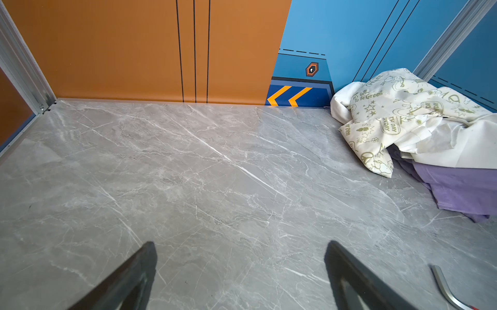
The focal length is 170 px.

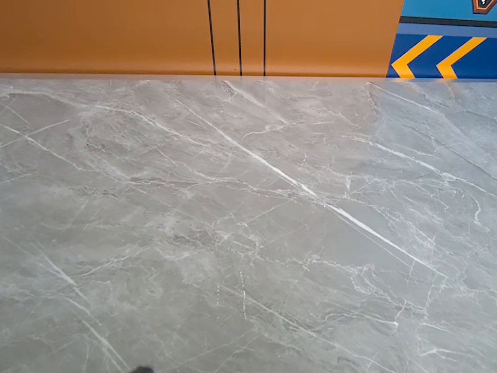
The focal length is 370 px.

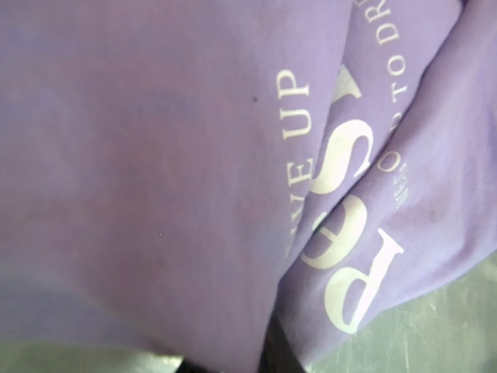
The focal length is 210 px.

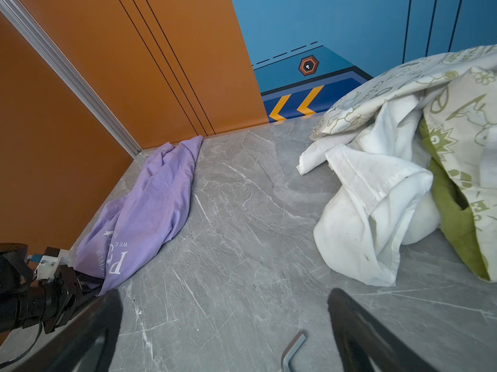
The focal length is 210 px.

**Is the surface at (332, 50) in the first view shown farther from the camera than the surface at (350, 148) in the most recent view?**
Yes

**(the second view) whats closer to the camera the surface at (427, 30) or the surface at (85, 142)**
The surface at (85, 142)

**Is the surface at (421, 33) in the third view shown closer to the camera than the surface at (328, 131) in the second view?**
Yes

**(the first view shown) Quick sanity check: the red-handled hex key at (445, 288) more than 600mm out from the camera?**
No

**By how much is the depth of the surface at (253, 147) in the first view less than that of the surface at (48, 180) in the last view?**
175mm

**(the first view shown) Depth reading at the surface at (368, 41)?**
549mm

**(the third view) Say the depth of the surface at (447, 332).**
219mm

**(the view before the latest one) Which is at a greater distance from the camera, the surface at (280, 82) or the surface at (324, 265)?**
The surface at (324, 265)

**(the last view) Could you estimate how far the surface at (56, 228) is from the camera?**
619mm

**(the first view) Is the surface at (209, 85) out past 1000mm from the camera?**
No

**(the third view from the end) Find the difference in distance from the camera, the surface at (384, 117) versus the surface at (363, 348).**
198mm

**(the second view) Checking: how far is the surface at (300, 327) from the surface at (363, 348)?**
51mm

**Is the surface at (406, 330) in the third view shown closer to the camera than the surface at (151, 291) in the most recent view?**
Yes

